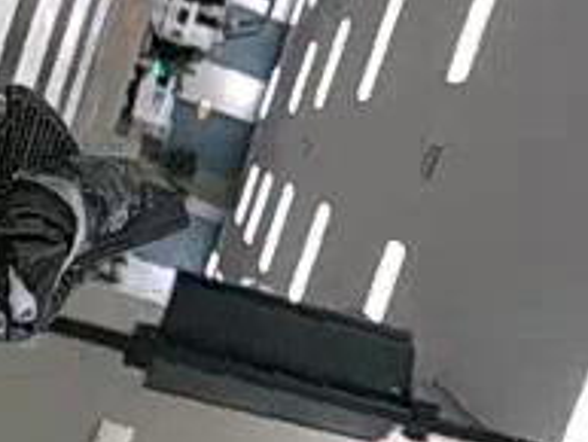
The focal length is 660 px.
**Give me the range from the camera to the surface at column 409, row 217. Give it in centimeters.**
437.0cm

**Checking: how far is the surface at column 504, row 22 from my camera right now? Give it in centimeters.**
390.1cm

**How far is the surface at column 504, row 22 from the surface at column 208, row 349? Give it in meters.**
3.059m

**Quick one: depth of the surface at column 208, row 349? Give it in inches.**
65.9in

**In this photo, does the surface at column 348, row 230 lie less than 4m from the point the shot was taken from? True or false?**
false

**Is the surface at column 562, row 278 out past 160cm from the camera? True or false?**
true

